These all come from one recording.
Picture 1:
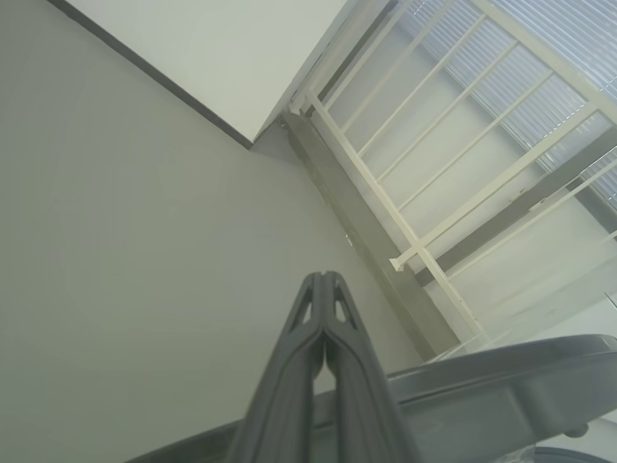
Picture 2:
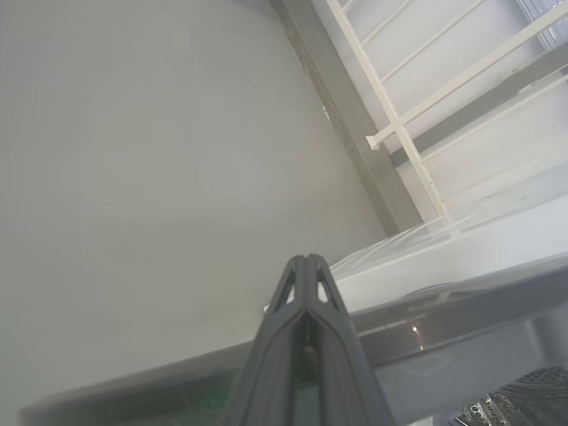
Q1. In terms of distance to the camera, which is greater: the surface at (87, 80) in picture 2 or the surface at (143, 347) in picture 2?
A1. surface at (87, 80) in picture 2

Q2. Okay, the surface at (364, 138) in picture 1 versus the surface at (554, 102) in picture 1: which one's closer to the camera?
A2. surface at (554, 102) in picture 1

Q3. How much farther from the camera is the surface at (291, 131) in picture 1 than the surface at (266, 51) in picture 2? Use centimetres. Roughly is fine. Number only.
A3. 30

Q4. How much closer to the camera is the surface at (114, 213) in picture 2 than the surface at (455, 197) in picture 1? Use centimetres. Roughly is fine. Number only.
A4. 41

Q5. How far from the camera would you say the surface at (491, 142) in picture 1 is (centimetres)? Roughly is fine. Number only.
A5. 98

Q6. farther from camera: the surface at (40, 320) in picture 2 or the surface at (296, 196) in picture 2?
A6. surface at (296, 196) in picture 2

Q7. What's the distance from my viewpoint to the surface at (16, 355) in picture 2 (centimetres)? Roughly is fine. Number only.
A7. 49

